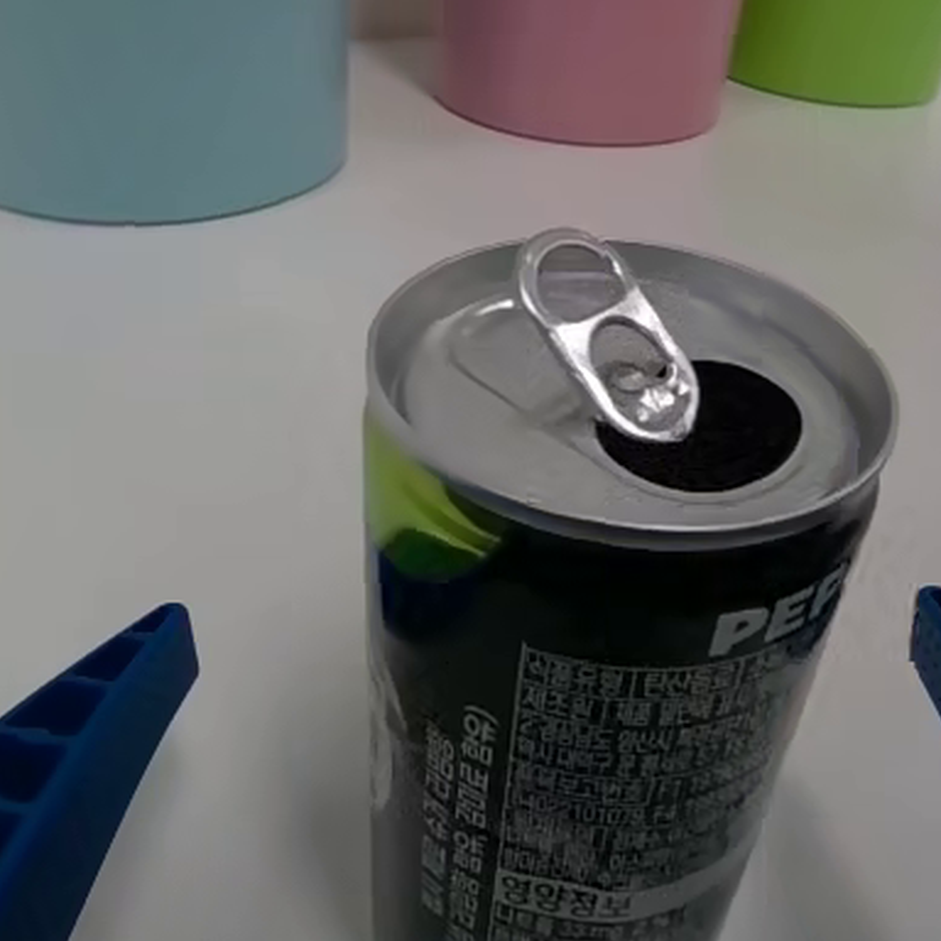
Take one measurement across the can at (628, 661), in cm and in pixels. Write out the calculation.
Real span ≈ 4.6 cm
Endpoints: (371, 661), (814, 661)
Span in pixels = 814 - 371 = 443 px
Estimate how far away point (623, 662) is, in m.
0.084
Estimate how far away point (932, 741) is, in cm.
18.3
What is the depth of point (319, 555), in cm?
21.0
